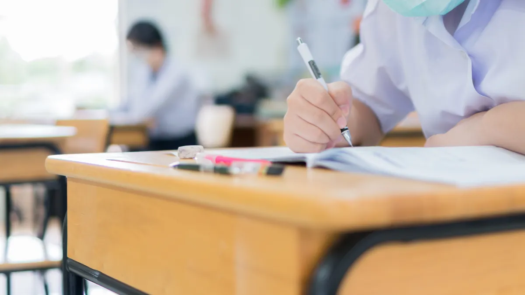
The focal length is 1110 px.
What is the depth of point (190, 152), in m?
1.12
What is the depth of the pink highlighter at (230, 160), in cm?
102.9
